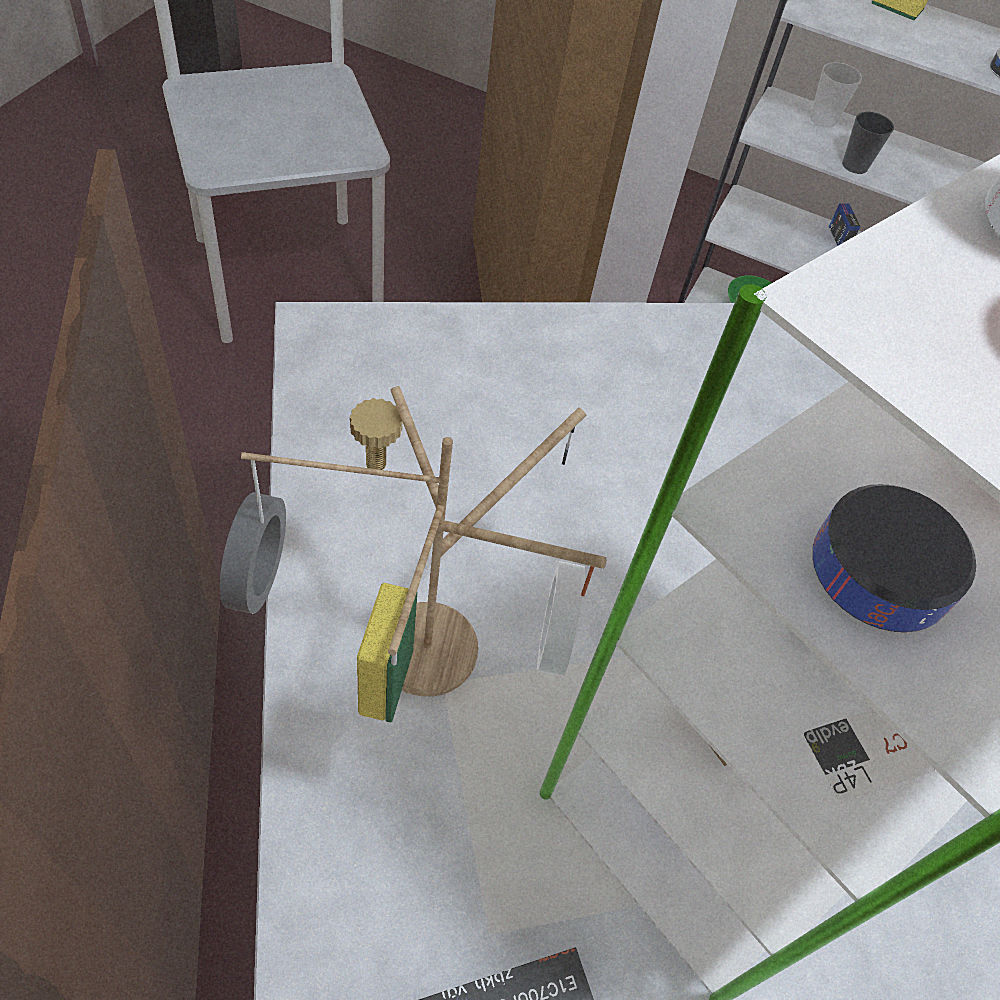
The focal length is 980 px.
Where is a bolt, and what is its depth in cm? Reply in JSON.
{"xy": [376, 429], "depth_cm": 88.8}
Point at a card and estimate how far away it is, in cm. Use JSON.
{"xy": [863, 755], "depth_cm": 70.0}
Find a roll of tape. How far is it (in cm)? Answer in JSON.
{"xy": [561, 618], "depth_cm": 85.0}
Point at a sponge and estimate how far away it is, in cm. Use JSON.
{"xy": [377, 658], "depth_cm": 75.5}
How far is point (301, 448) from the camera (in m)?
1.243
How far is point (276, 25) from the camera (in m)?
3.262
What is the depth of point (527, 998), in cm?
86.8
